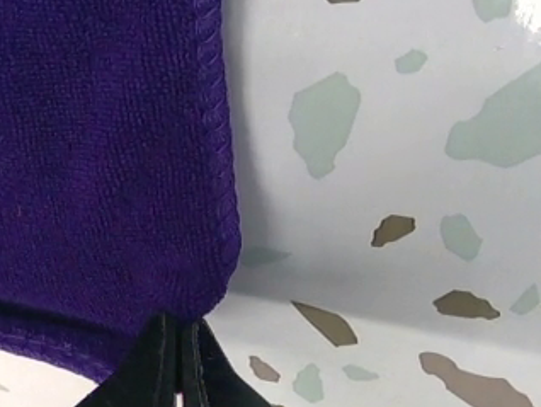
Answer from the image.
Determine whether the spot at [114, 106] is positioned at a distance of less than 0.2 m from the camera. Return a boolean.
True
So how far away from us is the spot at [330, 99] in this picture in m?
0.131 m.
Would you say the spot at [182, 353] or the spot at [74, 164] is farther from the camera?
The spot at [74, 164].
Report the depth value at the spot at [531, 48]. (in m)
0.120 m.
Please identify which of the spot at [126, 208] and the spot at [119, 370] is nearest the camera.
The spot at [119, 370].
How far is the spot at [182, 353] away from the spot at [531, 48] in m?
0.080 m.
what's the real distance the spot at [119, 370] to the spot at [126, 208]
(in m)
0.047 m.
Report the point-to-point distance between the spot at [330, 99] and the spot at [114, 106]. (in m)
0.042 m.
